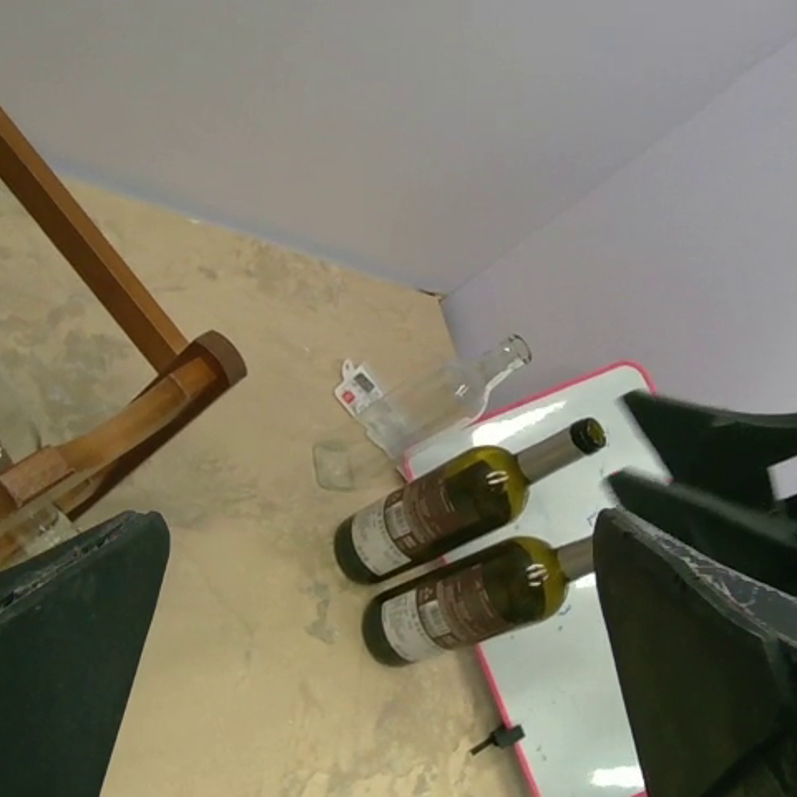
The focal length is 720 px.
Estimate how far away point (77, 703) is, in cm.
10.9
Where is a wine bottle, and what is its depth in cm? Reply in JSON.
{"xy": [464, 498], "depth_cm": 60.2}
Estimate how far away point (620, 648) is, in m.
0.131
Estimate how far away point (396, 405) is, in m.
0.850
